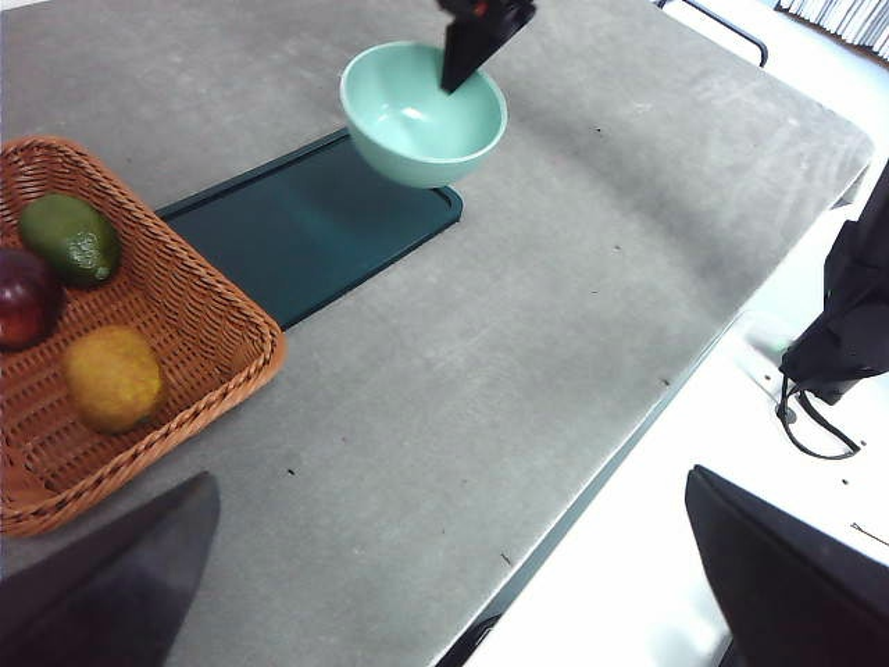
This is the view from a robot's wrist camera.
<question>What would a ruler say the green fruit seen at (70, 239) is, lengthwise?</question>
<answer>7.6 cm</answer>
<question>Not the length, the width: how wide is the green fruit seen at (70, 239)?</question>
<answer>5.0 cm</answer>
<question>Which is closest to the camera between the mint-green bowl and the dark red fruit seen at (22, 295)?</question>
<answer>the dark red fruit</answer>
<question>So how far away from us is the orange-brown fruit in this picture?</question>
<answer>39.4 cm</answer>
